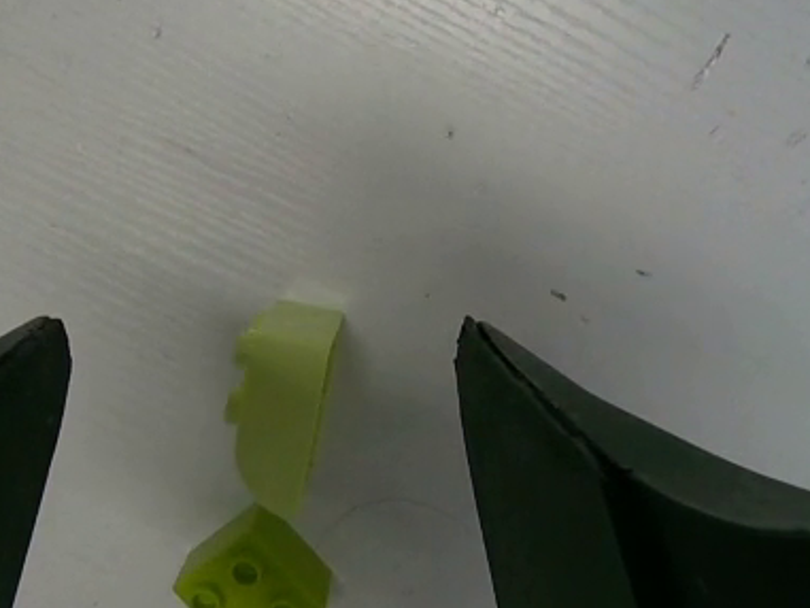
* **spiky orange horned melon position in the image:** No spiky orange horned melon visible
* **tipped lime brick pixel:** column 292, row 409
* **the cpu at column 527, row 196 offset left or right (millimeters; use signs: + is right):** Not in the image
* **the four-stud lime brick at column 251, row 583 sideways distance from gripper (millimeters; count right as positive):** -6
